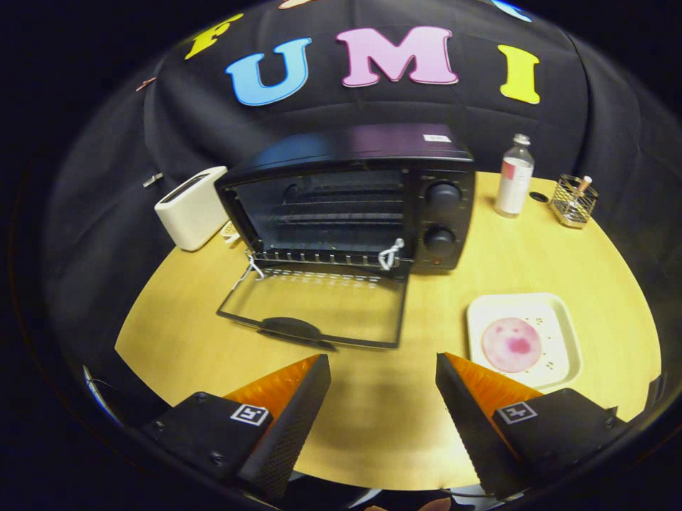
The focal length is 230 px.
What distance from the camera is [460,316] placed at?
25.8 cm

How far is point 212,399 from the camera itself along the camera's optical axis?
7.0 cm

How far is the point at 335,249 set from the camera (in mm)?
382

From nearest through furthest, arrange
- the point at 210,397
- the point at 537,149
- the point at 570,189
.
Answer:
the point at 210,397, the point at 570,189, the point at 537,149

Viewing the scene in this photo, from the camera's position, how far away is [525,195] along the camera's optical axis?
342 mm

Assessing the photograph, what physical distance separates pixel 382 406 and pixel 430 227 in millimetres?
244

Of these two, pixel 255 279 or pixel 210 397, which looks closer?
pixel 210 397

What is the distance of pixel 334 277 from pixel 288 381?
0.26 metres

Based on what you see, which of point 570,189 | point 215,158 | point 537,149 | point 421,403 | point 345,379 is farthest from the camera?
point 215,158

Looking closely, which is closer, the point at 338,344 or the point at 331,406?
the point at 331,406

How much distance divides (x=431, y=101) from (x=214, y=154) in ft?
2.71

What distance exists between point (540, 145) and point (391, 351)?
2.923ft

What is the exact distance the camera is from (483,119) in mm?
519

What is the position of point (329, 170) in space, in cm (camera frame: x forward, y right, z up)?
(23.8, -1.5, 10.5)

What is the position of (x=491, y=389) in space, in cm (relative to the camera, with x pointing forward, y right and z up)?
(7.5, 6.7, -7.3)

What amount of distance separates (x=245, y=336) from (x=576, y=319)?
0.49 metres

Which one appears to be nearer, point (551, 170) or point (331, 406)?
point (331, 406)

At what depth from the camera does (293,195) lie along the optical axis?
1.443ft

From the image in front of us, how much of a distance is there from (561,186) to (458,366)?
56.5cm

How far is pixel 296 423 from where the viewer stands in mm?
75

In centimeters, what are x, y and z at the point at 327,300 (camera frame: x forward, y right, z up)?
(33.4, -2.1, -7.4)

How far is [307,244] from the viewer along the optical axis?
403 millimetres

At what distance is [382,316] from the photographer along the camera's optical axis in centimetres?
29.0
